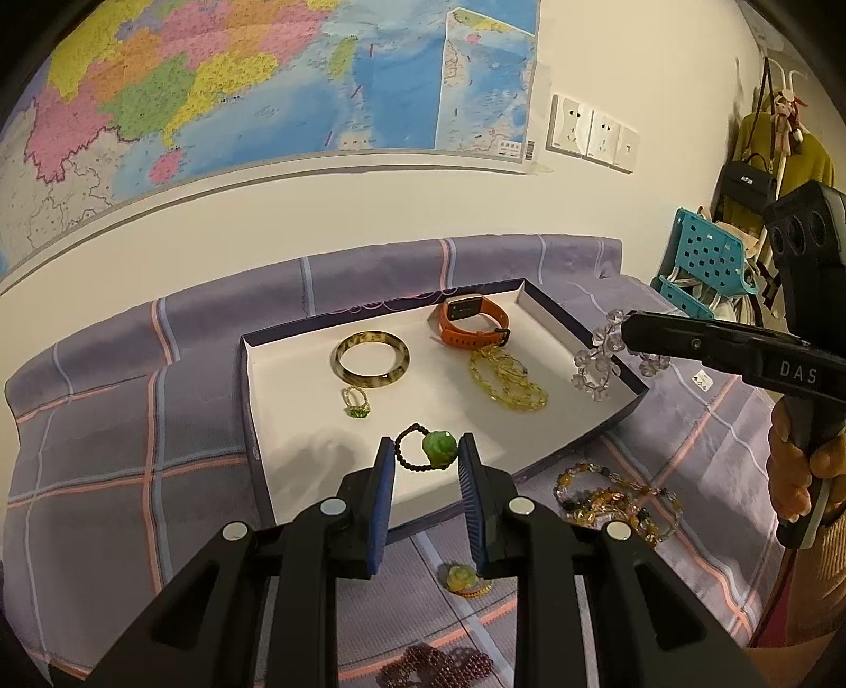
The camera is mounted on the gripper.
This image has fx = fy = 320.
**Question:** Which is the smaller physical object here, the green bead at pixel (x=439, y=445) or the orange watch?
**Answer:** The green bead

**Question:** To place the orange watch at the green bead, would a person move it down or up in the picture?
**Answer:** Down

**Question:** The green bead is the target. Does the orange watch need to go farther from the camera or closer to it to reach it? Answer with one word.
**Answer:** Closer

